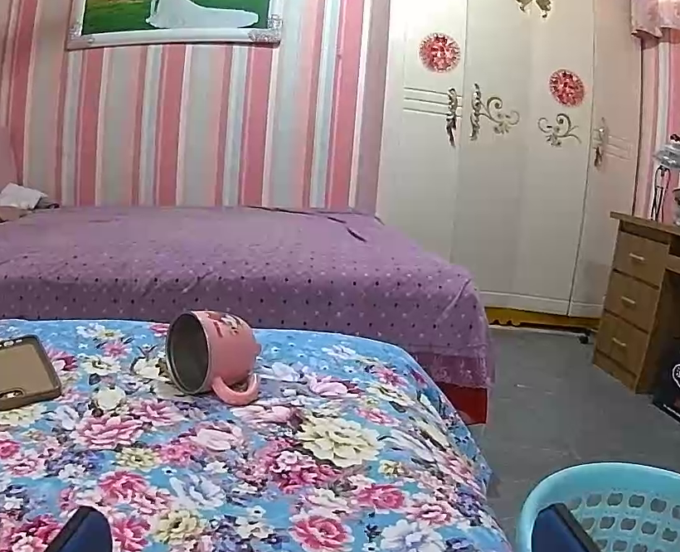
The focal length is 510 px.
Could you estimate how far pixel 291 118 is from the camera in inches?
119.50

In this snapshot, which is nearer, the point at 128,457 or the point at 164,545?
the point at 164,545

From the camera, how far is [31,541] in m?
0.237

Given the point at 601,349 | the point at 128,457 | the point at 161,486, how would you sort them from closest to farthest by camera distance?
the point at 161,486 → the point at 128,457 → the point at 601,349

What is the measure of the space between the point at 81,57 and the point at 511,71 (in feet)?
8.311

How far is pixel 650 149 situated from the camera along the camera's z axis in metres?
2.634

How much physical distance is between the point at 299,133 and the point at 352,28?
2.513 ft

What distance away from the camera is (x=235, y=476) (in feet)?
1.127

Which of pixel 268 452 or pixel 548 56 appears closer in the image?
pixel 268 452

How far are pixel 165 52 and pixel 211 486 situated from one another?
3.113m

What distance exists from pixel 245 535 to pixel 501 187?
2.614m

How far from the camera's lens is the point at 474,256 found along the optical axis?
2.690 metres

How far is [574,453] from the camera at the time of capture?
1.393 m

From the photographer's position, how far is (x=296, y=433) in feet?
1.316

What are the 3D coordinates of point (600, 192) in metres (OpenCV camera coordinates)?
(1.511, -0.540, 2.705)

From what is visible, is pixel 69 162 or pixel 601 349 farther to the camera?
pixel 69 162

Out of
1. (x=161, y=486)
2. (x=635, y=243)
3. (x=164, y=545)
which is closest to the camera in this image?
(x=164, y=545)

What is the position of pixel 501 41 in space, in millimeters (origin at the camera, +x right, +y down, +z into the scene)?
(868, -1302, 2492)

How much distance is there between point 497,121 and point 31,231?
225.4 cm

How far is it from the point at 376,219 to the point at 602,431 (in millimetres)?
1444

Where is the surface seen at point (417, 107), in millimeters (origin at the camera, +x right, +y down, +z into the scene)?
(393, -868, 2501)

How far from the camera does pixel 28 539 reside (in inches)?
9.37

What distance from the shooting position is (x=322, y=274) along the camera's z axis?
118.8 cm
